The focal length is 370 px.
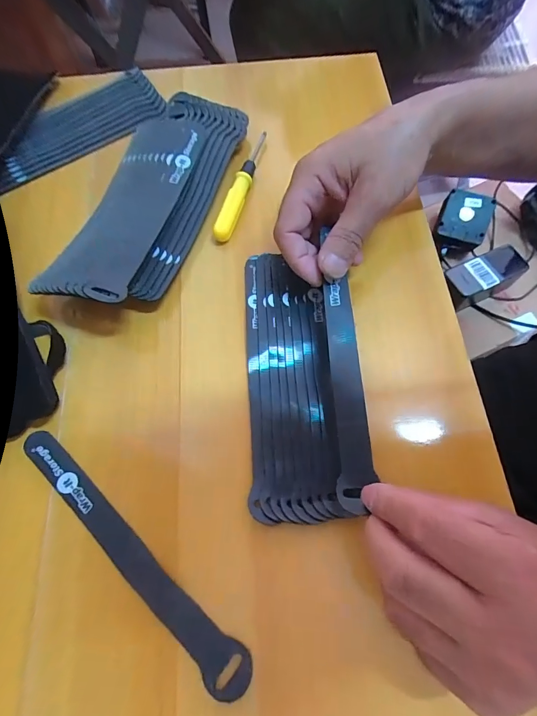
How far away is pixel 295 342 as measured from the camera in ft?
0.891

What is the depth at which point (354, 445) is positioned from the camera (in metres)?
0.233

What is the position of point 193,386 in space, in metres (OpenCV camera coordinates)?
(-0.055, 0.021, 0.267)

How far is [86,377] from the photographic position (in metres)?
0.273

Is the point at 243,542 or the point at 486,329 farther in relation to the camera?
the point at 486,329

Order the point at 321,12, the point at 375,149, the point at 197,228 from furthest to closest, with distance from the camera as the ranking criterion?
the point at 321,12 → the point at 197,228 → the point at 375,149

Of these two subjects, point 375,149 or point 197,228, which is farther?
point 197,228

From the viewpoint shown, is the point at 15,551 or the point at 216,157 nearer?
the point at 15,551

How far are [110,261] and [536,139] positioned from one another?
1.095ft

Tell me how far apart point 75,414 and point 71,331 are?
6.8 cm

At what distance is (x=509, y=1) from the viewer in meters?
0.553

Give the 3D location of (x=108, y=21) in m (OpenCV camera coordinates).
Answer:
(-0.531, -1.118, 1.215)

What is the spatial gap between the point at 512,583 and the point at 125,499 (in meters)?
0.214

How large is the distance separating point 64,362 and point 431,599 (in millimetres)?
273

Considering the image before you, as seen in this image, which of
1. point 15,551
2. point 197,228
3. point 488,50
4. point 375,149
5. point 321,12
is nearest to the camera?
point 375,149

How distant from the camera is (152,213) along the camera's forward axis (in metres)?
0.299

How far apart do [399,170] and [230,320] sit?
15.4 cm

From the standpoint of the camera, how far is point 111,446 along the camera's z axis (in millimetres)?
256

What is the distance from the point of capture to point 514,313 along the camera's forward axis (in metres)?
0.592

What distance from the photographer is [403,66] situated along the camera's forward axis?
60.9 centimetres

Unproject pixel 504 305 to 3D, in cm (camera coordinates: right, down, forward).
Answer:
(38.1, -8.5, 59.1)

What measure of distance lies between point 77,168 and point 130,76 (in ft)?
0.405

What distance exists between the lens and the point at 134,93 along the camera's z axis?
370 mm
